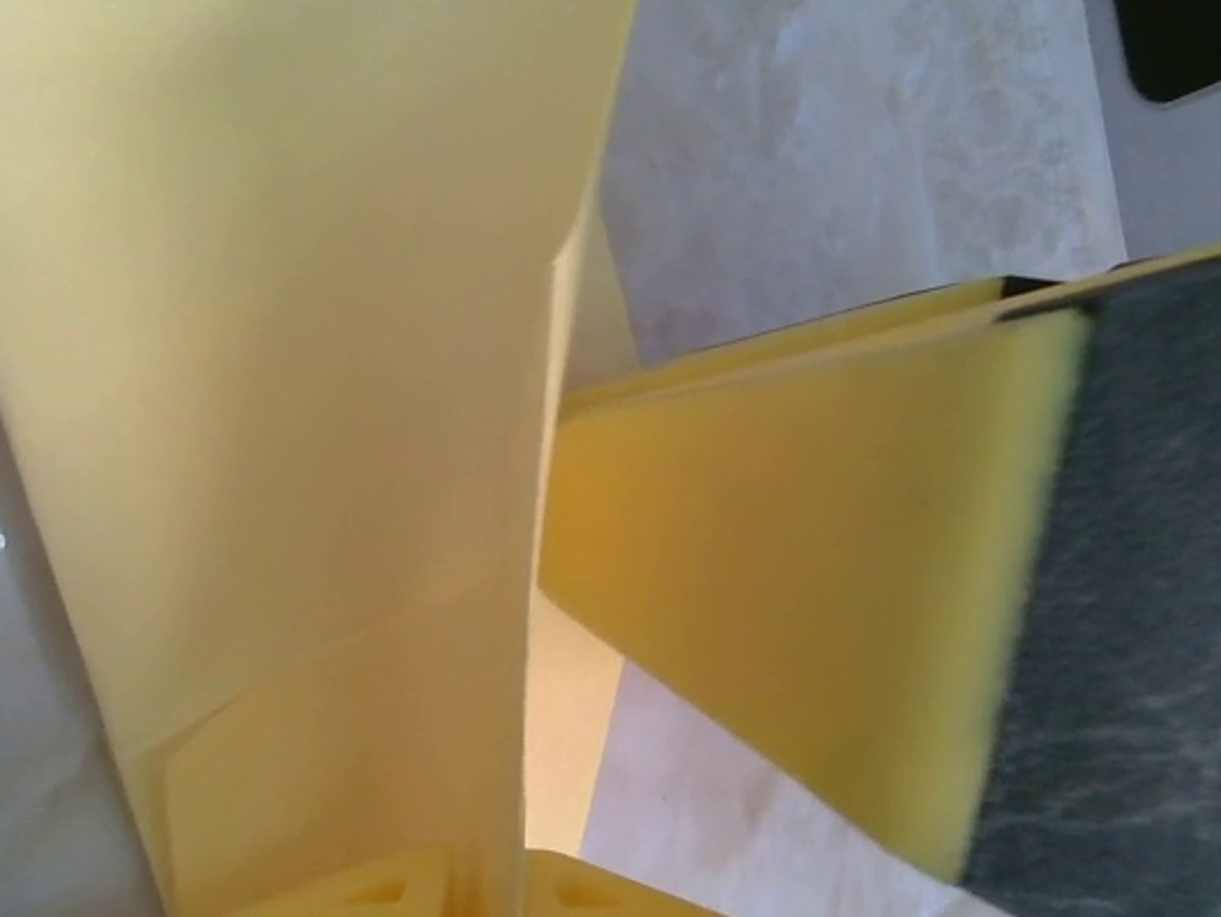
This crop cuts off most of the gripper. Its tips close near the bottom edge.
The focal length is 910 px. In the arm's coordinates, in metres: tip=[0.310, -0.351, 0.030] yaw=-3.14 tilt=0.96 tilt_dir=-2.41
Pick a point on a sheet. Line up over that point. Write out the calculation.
Sheet: at (286, 346)
Spot straight below the gripper: (414, 874)
Error right in the image: about -0.020 m
Error up in the image: about 0.056 m
Image right, in the arm's axes = (cos(yaw), sin(yaw)) = (cos(-3.14), sin(-3.14)) = (-1.000, -0.002)
Image up, in the arm's axes = (-sin(yaw), cos(yaw)) = (0.002, -1.000)
Move = error right * image right + error up * image up = -0.020 * (-1.000, -0.002) + 0.056 * (0.002, -1.000) = (0.020, -0.056) m
Target = tip + move = (0.310, -0.351) + (0.020, -0.056) = (0.330, -0.407) m
Distance to move = sqrt(0.020^2 + (-0.056)^2) = 0.059 m
Already lined up (within 0.02 m)? 0.059 >= 0.02, so no
